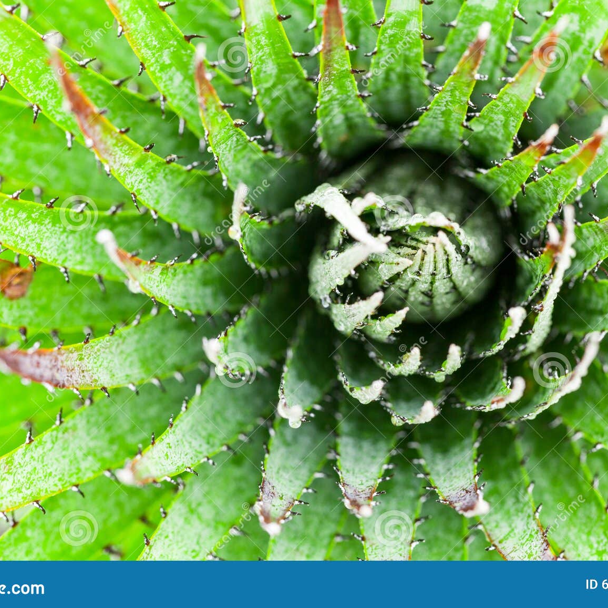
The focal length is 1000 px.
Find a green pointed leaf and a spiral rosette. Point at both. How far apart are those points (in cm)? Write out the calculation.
Green pointed leaf: pixel (106, 355), depth ≈ 20.4 cm
Spiral rosette: pixel (402, 247), depth ≈ 20.6 cm
Offset in the image plane ≈ 6.5 cm
Depth offset = 20.6 - 20.4 = 0.2 cm
Distance = √(offset in the image plane² + depth offset²) = √(6.5² + 0.2²) = 6.5 cm
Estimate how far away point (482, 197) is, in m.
0.22
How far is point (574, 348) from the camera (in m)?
0.22
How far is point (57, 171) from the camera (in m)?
0.22
